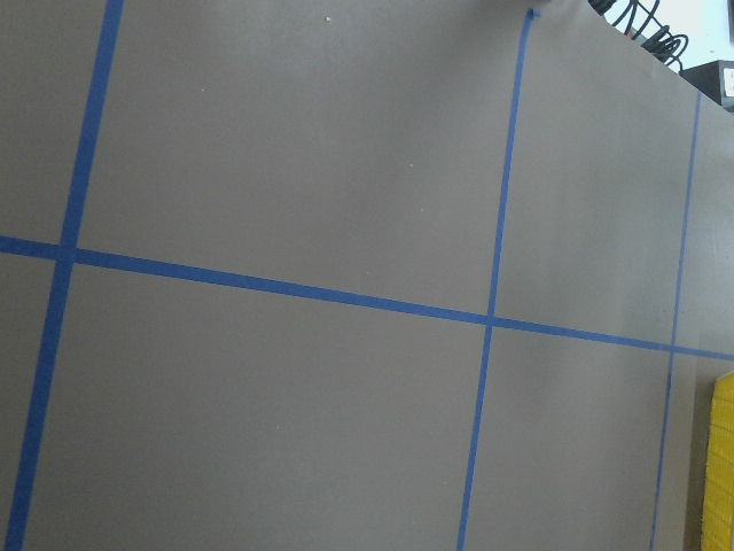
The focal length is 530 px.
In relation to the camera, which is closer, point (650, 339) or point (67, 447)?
point (67, 447)

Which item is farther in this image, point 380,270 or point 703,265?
point 703,265

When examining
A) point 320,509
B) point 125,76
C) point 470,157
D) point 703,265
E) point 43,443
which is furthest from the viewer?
point 703,265

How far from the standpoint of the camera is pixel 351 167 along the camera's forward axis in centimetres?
46.4

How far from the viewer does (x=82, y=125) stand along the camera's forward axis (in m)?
0.347

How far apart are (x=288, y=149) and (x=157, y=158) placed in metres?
0.103

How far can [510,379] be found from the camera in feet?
1.921

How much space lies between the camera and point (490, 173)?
56.1 cm

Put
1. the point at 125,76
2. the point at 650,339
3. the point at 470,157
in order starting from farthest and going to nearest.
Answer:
1. the point at 650,339
2. the point at 470,157
3. the point at 125,76

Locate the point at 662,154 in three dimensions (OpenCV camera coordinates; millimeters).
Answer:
(420, -175, 755)

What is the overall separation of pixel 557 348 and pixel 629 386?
0.168 m

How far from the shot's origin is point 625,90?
69.9cm

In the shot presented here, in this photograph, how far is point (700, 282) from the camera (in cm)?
82.9

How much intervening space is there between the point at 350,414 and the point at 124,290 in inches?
8.47

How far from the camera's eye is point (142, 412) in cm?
37.2

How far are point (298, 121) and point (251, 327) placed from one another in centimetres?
17.1

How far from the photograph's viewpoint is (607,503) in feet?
2.287

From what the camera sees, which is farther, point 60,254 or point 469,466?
point 469,466

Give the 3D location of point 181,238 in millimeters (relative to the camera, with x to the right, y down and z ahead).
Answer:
(-134, -29, 385)

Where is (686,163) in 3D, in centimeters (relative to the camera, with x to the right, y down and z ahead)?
(47.8, -17.1, 79.4)

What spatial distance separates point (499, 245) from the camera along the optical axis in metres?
0.571

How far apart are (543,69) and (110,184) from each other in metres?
0.479

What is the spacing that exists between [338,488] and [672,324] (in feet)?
1.913
